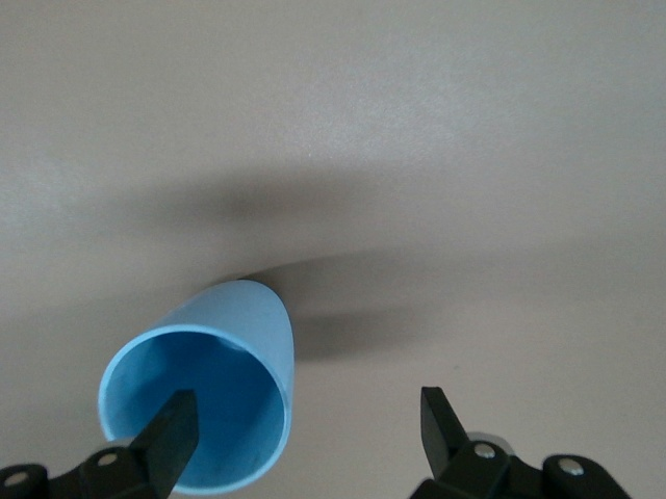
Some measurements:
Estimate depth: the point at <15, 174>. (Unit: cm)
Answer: 24.7 cm.
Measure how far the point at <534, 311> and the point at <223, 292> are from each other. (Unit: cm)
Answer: 20.2 cm.
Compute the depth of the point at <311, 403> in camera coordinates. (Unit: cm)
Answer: 28.2 cm.
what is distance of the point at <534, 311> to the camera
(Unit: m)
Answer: 0.269 m.
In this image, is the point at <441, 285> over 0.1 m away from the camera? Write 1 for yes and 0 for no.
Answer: 1
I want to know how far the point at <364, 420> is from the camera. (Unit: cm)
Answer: 28.5 cm.
